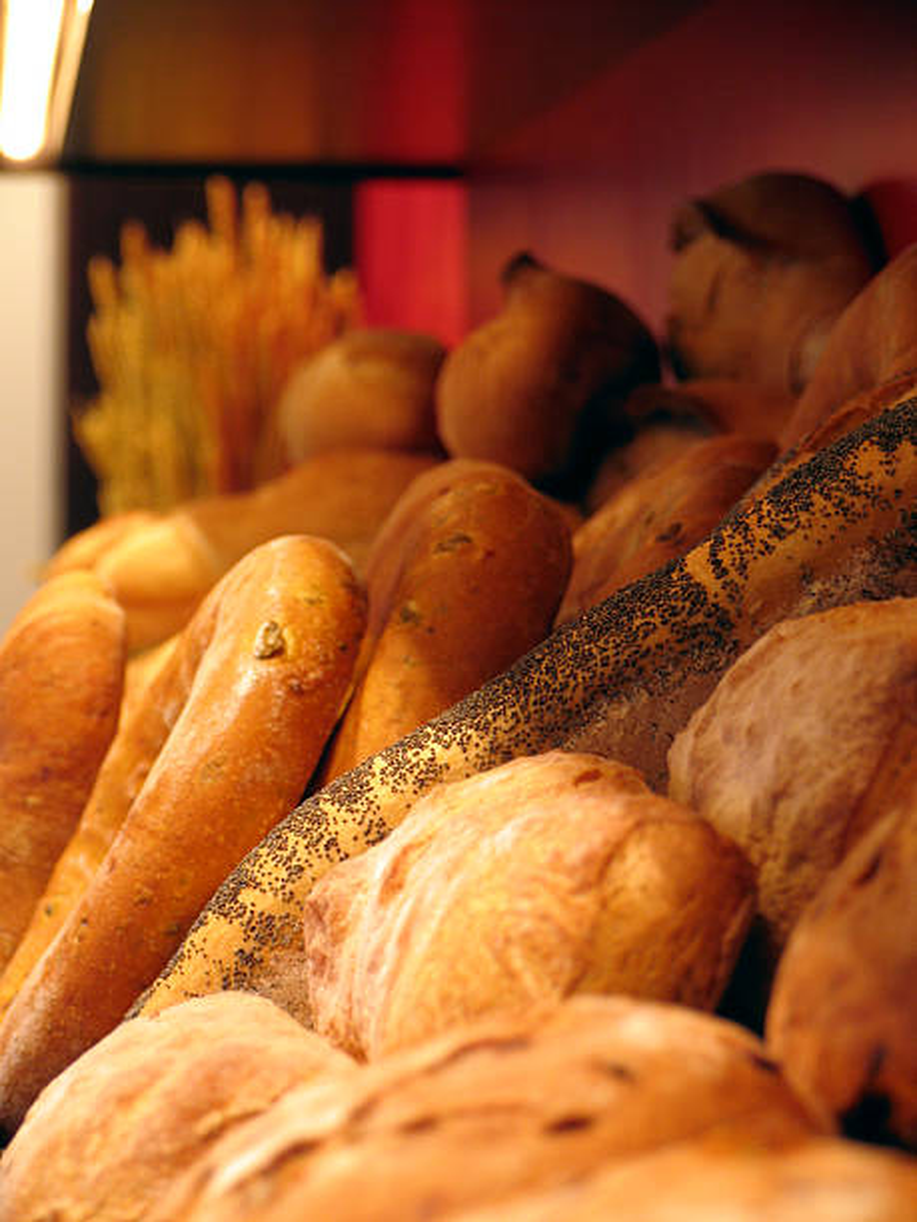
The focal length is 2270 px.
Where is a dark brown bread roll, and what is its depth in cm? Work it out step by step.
Position in the image: (542, 374)
Edges: (452, 456), (618, 300)
Apparent span = sqrt((618 - 452)^2 + (456 - 300)^2) = 228 px
Physical span ≈ 13.4 cm
Depth = focal length * physical span / apparent span = 2270 * 13.4 / 228 = 133.4 cm
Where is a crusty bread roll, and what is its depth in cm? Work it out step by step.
Position in the image: (524, 903)
Edges: (308, 951), (744, 859)
Apparent span = sqrt((744 - 308)^2 + (951 - 859)^2) = 446 px
Physical span ≈ 14.1 cm
Depth = focal length * physical span / apparent span = 2270 * 14.1 / 446 = 71.8 cm
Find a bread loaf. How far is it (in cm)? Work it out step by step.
Position in the image: (494, 1115)
Edges: (152, 1217), (770, 1061)
Apparent span = sqrt((770 - 152)^2 + (1217 - 1061)^2) = 637 px
Physical span ≈ 17.3 cm
Depth = focal length * physical span / apparent span = 2270 * 17.3 / 637 = 61.6 cm
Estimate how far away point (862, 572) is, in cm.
83.2
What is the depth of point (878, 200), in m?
1.25
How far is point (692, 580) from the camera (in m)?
0.87
